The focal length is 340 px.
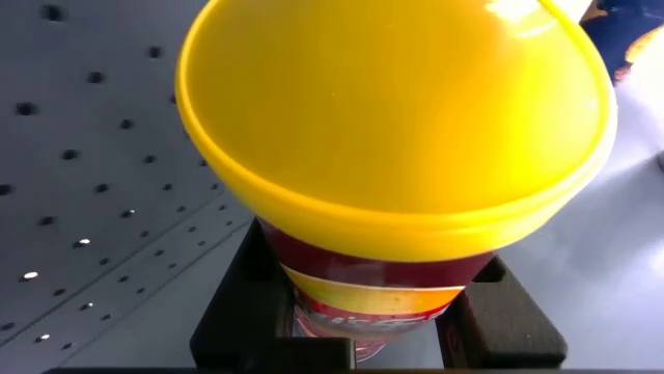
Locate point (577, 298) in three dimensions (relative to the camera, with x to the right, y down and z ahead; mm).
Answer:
(179, 78, 246)

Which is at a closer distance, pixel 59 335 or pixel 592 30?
pixel 59 335

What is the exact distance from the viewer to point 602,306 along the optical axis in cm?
24.3

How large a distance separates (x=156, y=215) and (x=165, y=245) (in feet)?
0.115

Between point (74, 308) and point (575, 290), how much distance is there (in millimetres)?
344

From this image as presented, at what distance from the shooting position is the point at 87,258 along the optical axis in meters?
0.193

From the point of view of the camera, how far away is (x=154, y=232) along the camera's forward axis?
219 mm

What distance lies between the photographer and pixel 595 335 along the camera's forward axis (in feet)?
0.756

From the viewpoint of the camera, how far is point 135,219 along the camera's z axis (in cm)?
19.7

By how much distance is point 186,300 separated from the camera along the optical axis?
0.248 m

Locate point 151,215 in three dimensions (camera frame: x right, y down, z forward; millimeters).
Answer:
(-109, 15, 205)

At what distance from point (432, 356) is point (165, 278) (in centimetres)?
20.2

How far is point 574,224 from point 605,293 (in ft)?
0.192

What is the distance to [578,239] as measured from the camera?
275 mm

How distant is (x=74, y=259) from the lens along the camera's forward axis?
186mm

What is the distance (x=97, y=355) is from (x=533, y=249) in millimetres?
329

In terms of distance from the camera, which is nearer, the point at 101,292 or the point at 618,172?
the point at 101,292

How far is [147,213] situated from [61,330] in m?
0.100

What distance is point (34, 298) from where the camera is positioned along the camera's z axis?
7.36 inches

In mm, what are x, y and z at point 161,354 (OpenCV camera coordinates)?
(-115, 110, 226)

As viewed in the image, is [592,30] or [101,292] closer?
[101,292]
